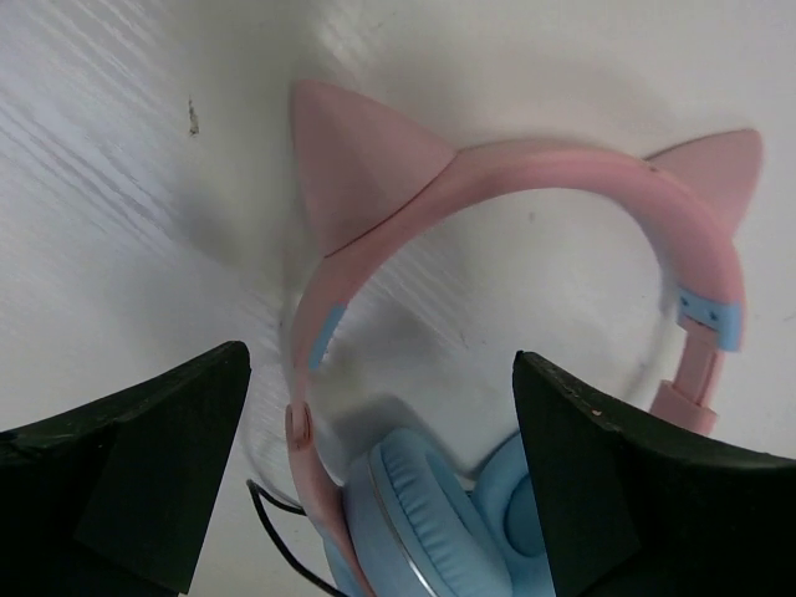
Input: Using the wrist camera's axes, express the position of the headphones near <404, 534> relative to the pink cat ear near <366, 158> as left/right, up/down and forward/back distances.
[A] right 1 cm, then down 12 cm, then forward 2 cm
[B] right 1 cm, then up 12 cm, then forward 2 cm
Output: A
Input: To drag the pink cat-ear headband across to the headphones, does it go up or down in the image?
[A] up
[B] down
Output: B
